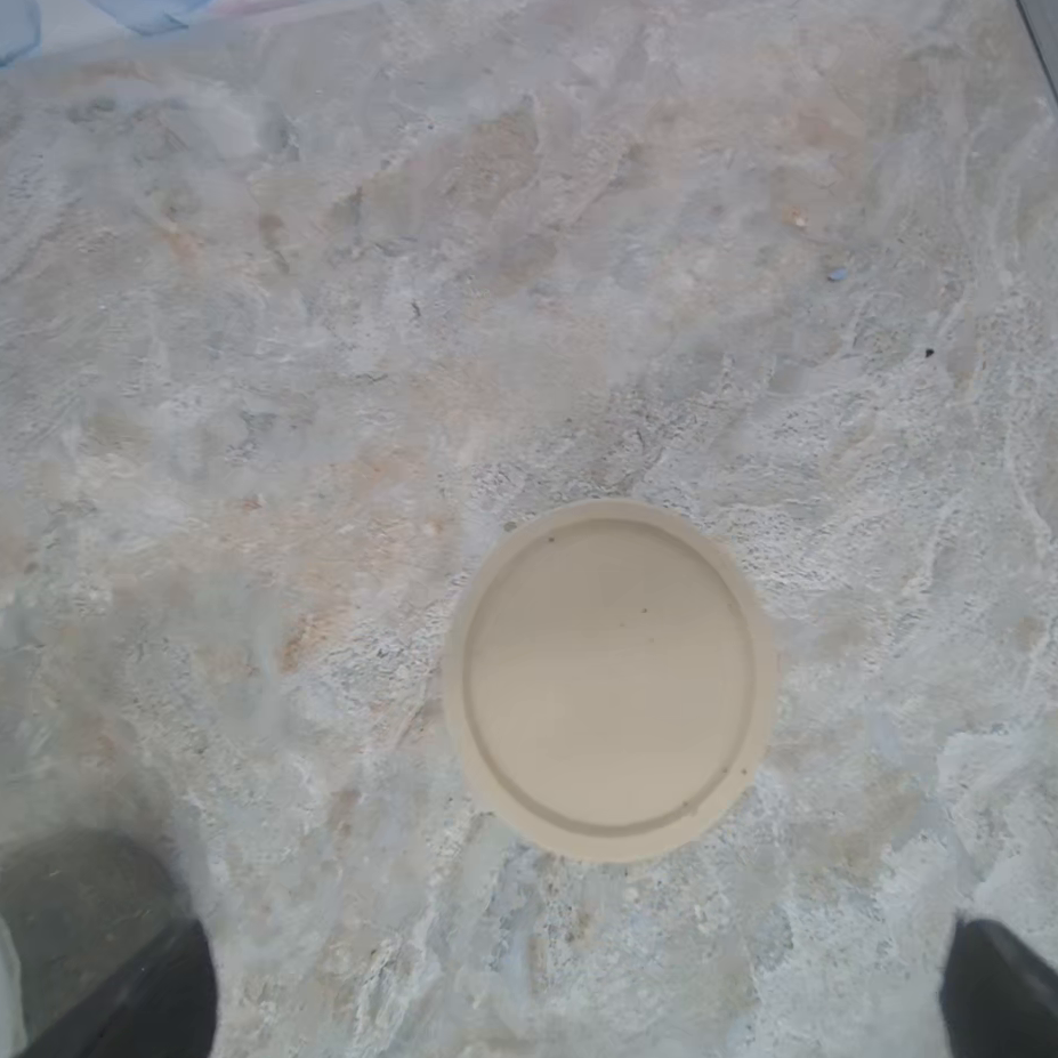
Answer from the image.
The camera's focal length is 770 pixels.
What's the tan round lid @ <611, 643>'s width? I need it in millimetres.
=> 78mm
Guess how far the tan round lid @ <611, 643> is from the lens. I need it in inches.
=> 7.3in
